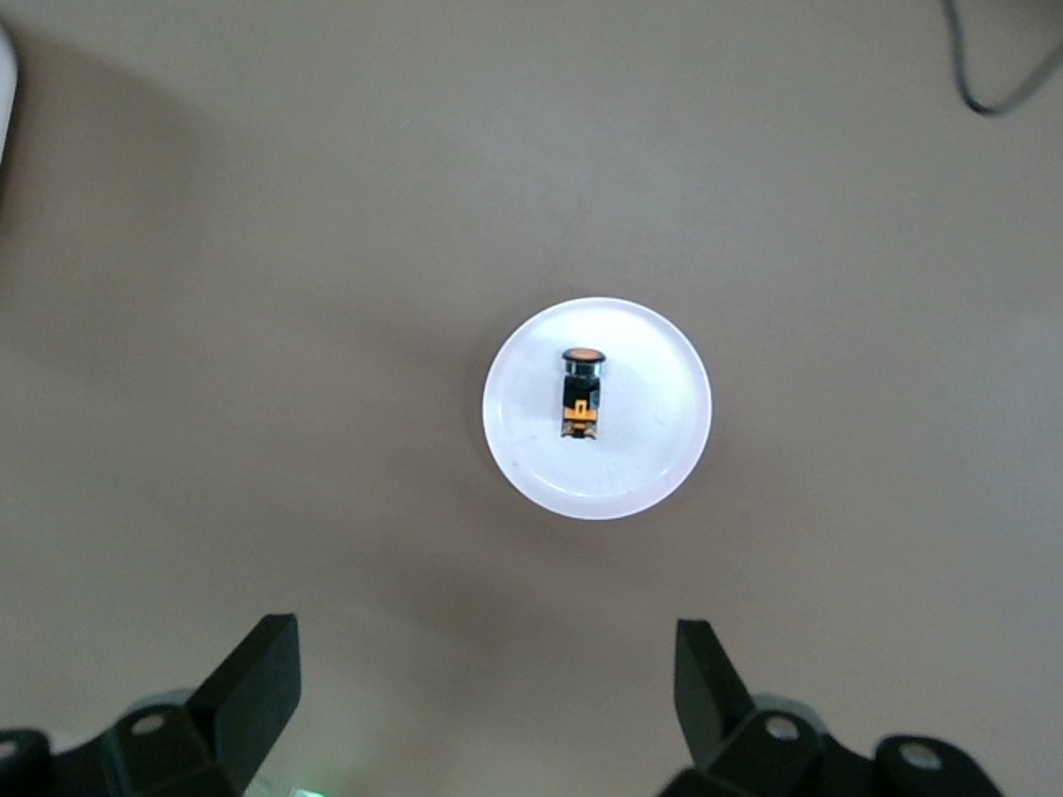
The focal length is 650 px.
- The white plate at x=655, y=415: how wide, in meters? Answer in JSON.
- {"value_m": 0.186}
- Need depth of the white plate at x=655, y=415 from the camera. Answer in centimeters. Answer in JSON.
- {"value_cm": 53.6}
